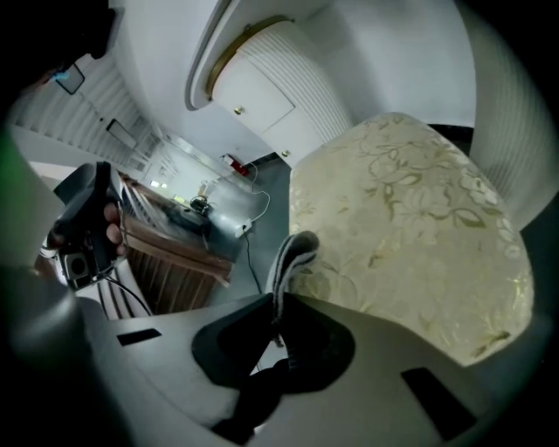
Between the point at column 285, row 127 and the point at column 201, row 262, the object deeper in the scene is the point at column 201, row 262.
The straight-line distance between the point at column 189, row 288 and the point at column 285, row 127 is 1.529 metres.
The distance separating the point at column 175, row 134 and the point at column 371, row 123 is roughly 3.107 metres.
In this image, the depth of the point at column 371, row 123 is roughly 0.153 metres.
